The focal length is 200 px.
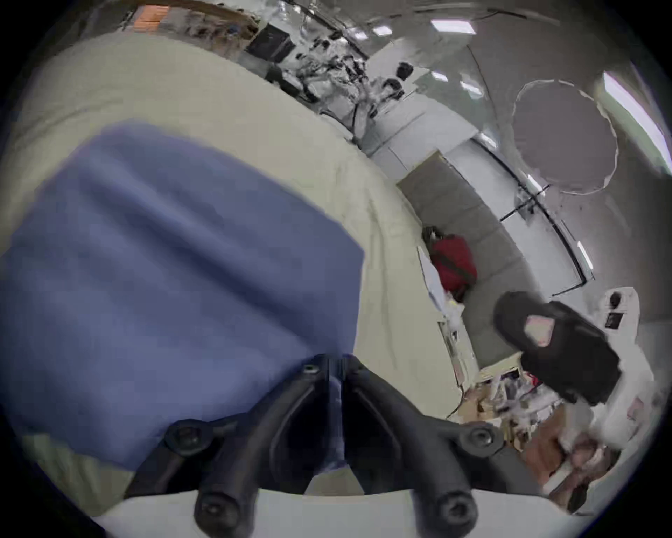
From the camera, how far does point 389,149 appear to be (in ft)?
9.181

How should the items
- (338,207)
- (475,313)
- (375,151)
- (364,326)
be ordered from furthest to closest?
(375,151) > (475,313) > (338,207) > (364,326)

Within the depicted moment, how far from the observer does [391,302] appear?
30.7 centimetres

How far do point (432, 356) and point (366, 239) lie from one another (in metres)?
0.249

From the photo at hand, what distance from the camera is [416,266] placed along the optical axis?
53.3 cm

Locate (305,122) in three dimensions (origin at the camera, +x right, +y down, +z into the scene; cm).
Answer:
(-10.0, -48.2, 53.4)

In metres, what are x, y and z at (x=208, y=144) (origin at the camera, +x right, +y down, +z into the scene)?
(-0.153, -0.149, 0.174)

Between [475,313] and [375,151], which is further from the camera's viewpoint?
[375,151]

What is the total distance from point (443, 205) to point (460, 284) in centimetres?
45.8

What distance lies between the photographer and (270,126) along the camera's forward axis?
0.322m

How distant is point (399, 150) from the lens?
8.728 ft

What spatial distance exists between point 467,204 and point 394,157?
2.412 m

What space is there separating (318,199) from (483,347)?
0.769 metres

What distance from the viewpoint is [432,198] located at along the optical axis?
94.7 cm

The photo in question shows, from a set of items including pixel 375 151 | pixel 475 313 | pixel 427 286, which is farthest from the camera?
pixel 375 151

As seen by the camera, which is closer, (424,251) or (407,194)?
(424,251)

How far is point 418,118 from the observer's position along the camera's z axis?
247.3 centimetres

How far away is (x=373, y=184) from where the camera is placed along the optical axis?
26.82 inches

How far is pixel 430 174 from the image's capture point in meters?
0.992

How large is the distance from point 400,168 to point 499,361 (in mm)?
2802

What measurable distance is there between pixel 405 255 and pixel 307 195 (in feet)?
1.038

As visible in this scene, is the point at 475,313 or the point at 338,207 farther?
the point at 475,313

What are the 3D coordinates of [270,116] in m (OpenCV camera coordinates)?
(-0.153, -0.359, 0.358)
